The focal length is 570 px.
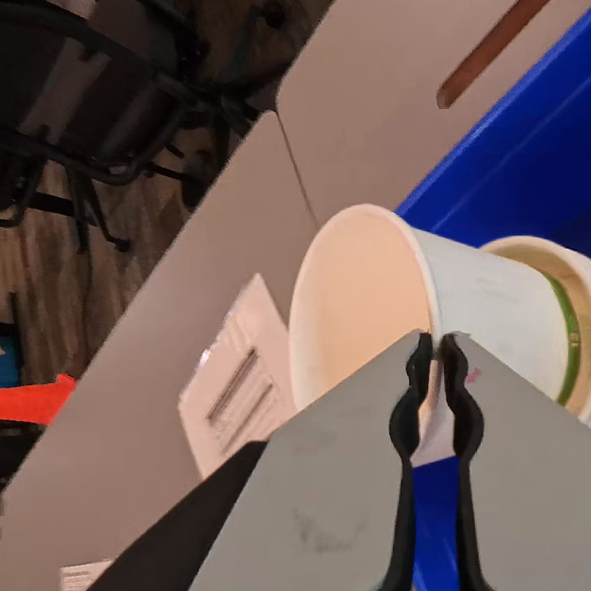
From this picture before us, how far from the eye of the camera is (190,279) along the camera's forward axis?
28.12 inches

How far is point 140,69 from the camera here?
152.0 centimetres

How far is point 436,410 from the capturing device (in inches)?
5.32

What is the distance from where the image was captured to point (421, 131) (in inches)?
17.21

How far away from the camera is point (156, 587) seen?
73 mm

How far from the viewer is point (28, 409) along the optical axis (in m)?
3.206

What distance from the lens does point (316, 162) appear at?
54.1 cm

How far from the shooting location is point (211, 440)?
2.108 feet

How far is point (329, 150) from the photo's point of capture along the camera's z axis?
52.9 cm
